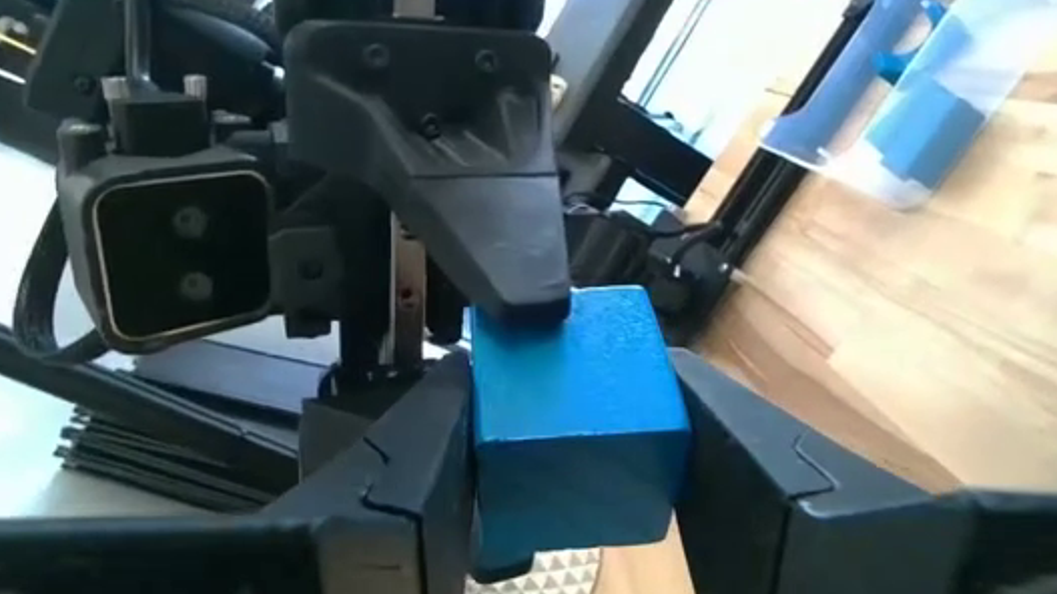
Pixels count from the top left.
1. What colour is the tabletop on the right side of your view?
Light wood brown
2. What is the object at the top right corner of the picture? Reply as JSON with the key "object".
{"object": "clear plastic container"}
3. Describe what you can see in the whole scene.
A blue block is held between your dark gripper fingers, and another black robotic gripper with a camera-like module beside it reaches in from above and touches the block. On the right is a wooden tabletop with a translucent container that has blue items in or behind it. Black frame parts and cables fill much of the background.
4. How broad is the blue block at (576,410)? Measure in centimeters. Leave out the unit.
2.8
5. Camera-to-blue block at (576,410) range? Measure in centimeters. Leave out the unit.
8.8
